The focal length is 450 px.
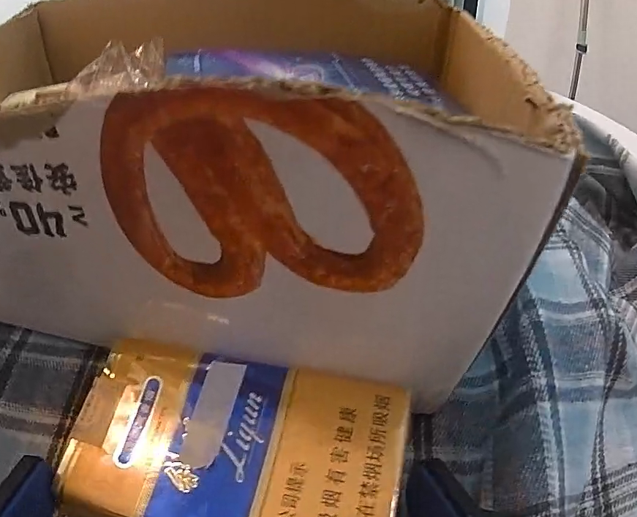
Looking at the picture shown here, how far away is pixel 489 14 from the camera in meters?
1.328

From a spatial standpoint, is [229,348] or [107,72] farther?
[107,72]

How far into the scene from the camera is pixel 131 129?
0.262 ft

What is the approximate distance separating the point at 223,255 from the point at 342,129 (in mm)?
41

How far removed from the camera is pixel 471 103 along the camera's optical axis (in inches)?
5.64

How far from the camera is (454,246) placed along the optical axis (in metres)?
0.085

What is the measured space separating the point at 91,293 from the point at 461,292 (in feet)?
0.319

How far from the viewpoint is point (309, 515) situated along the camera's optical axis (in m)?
0.089

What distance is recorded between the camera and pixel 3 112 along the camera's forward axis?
0.260 ft

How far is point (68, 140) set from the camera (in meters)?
0.083

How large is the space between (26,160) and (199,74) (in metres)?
0.063

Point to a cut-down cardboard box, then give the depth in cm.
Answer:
(230, 198), 8.8 cm

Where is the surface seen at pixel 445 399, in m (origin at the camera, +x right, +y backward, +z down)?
(0.037, -0.120, 0.038)

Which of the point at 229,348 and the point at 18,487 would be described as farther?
the point at 229,348

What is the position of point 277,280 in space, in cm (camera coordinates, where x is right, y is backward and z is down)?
(-0.9, -10.1, 0.5)

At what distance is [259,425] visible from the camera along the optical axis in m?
0.105

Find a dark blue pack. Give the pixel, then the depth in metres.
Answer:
[376,81], 0.142 metres

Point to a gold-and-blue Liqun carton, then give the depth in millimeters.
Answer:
(266, 469), 97 millimeters

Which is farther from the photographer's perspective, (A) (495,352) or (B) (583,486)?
(A) (495,352)
